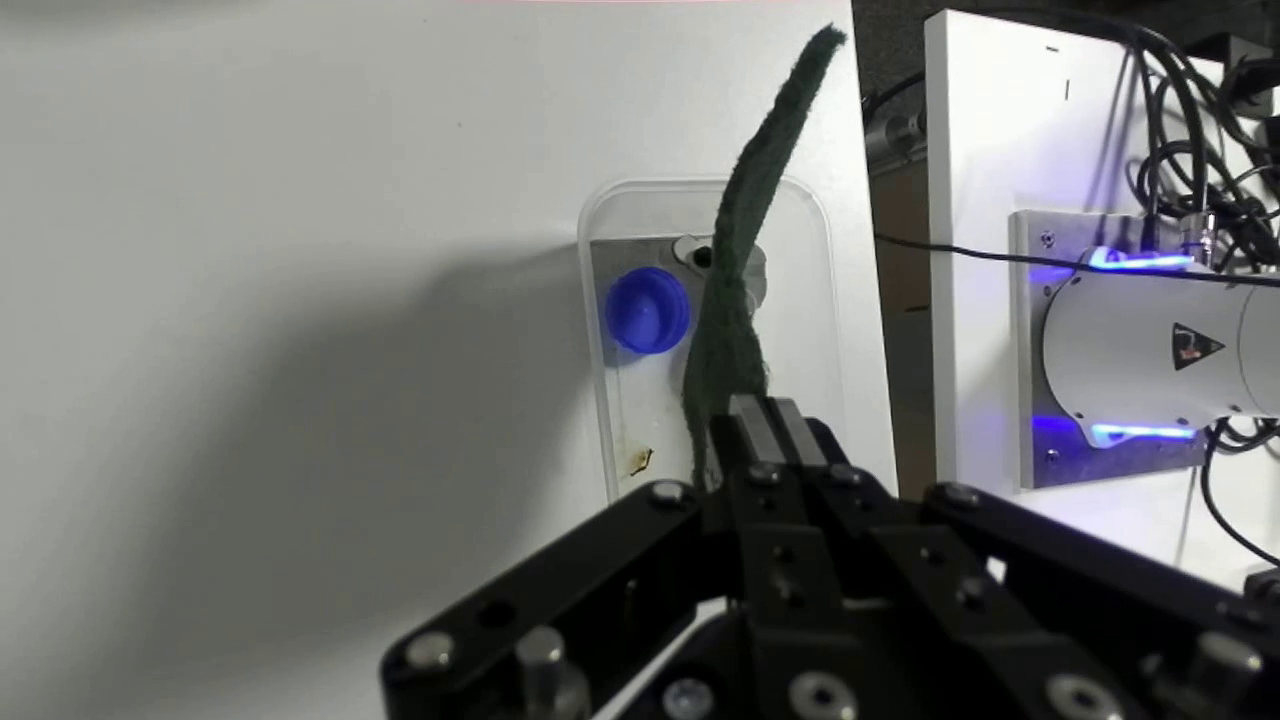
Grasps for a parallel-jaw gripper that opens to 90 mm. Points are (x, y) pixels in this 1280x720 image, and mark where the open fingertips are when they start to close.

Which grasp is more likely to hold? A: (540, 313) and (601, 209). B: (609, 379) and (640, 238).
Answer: B

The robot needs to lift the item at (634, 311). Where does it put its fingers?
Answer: [[628, 247], [650, 377]]

